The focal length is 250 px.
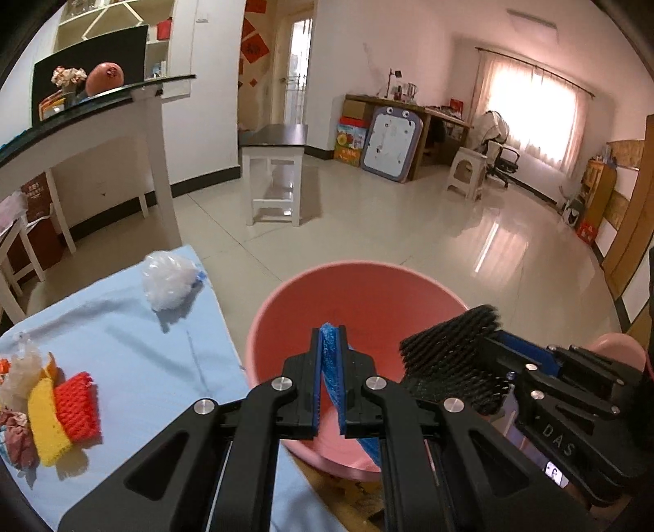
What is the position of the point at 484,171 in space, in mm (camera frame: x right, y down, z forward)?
(1558, -975, 2008)

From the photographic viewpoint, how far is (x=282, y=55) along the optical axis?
2.245 metres

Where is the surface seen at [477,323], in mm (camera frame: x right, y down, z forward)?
(97, 35, 140)

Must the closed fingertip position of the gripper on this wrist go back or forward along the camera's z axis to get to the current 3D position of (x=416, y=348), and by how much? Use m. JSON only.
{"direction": "forward", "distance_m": 0.039}

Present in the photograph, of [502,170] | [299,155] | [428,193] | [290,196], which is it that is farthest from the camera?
[502,170]

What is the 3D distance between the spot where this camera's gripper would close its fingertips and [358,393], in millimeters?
56

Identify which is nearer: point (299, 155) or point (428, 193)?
point (299, 155)

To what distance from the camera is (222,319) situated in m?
0.222

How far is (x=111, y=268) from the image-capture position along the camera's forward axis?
0.921 meters

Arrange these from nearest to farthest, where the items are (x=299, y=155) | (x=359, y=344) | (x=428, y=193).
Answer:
(x=359, y=344) < (x=299, y=155) < (x=428, y=193)

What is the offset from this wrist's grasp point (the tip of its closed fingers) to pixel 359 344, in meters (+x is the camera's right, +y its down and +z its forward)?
(0.044, 0.069, 0.209)

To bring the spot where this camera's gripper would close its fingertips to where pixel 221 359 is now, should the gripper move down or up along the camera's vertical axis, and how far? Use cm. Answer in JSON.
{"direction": "down", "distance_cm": 4.0}

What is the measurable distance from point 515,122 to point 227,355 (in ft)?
17.179

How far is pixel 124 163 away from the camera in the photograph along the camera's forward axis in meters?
1.104

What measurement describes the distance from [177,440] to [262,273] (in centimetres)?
100.0

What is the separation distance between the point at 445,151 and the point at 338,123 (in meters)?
1.925

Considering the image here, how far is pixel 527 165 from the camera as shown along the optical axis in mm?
3107

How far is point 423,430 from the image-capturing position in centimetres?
6.3

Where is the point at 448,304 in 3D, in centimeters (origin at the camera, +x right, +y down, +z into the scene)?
(12.8, 3.7, 24.5)

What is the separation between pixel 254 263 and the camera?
106.8 centimetres

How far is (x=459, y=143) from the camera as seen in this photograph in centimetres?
315.6

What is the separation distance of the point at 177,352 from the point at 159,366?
23 mm

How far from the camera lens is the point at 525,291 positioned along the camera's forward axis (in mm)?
1114

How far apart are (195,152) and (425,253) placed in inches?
65.79

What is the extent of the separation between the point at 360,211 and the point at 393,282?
1.338 meters

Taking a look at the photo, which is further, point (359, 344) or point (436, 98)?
point (436, 98)

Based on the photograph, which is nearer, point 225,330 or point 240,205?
point 225,330
